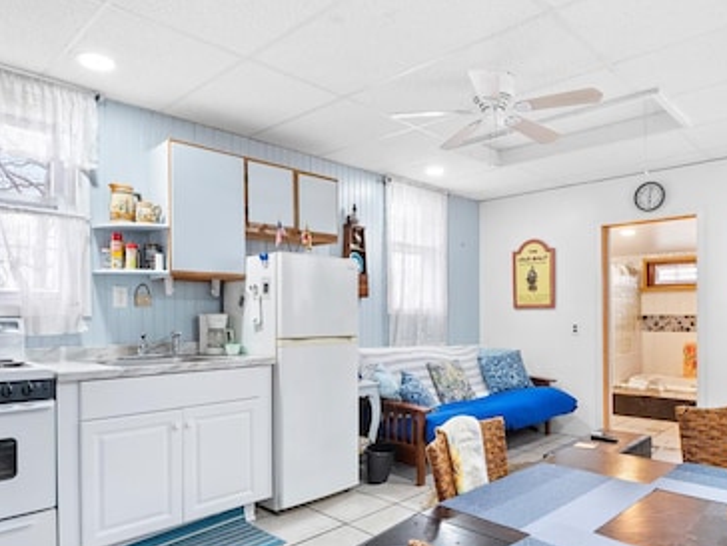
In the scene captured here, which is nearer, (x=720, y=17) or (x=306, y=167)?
(x=720, y=17)

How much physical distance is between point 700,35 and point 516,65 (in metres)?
0.87

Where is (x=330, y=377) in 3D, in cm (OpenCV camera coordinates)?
(-21, 70, 361)

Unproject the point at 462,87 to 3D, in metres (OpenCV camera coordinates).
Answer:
(0.59, -1.07, 3.32)

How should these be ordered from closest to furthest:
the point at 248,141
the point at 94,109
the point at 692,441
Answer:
the point at 692,441 < the point at 94,109 < the point at 248,141

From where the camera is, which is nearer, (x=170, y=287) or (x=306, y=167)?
(x=170, y=287)

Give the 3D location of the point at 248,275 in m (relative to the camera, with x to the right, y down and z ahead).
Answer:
(-0.73, 0.03, 3.61)

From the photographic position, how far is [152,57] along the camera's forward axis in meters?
3.01

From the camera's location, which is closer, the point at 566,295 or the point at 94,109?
the point at 94,109

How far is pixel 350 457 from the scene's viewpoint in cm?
368

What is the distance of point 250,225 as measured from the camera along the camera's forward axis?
389 cm

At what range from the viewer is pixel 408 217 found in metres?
5.40

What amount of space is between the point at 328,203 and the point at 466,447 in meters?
3.04

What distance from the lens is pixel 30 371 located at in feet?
8.37

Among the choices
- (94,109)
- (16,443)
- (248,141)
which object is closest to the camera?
(16,443)

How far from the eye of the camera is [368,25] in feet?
8.73

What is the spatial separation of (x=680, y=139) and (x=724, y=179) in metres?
0.80

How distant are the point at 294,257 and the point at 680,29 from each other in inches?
92.0

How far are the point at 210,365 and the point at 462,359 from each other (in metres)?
2.86

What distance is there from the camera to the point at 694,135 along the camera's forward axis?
3998 mm

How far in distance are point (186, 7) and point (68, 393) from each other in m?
1.81

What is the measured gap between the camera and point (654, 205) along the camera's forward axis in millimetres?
4885

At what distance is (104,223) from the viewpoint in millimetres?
3444
